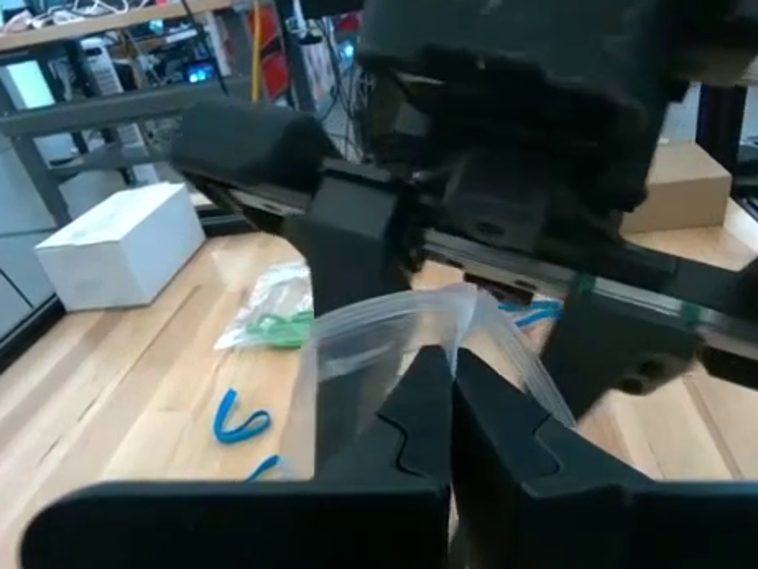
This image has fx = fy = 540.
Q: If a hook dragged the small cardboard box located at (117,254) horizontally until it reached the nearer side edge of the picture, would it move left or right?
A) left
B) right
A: A) left
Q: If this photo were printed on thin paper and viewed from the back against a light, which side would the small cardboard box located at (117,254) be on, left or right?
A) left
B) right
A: B) right
